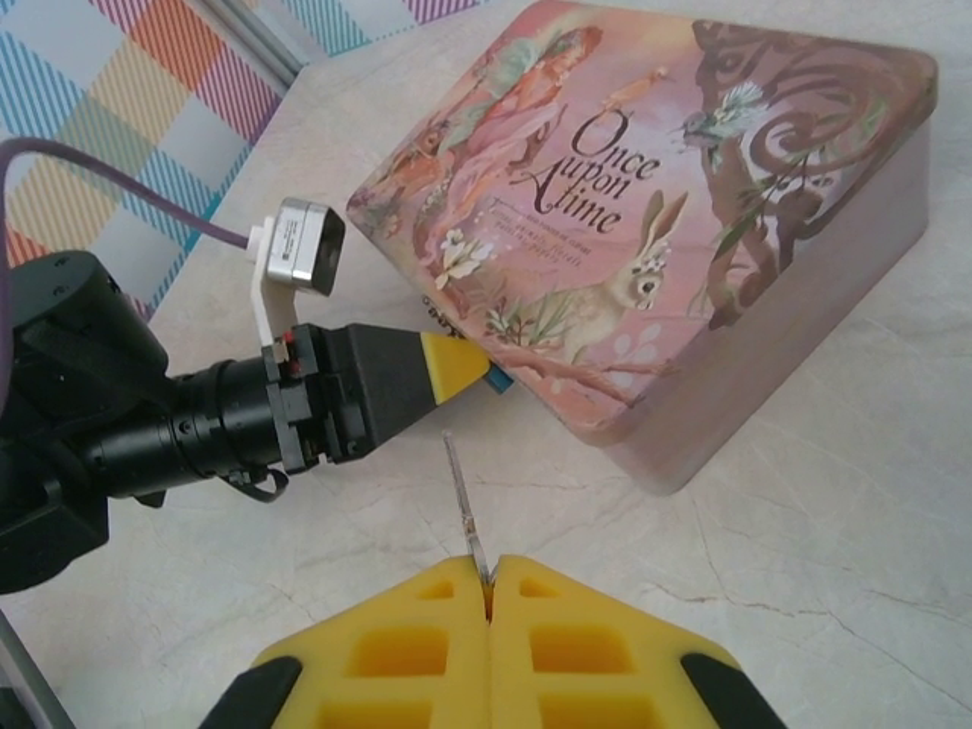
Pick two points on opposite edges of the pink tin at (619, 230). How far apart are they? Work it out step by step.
True span ~ 17.8 cm
Endpoints: (495, 362), (804, 35)
Apparent span = sqrt((804 - 495)**2 + (362 - 35)**2) = 450 px
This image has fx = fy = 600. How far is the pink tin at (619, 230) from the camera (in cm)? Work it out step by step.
Depth = focal length * true span / apparent span = 600 * 17.8 / 450 = 23.7 cm
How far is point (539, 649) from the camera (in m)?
0.071
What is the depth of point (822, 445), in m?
0.242
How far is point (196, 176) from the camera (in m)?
0.770
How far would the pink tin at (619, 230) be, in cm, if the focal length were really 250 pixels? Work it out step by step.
Depth = focal length * true span / apparent span = 250 * 17.8 / 450 = 9.9 cm
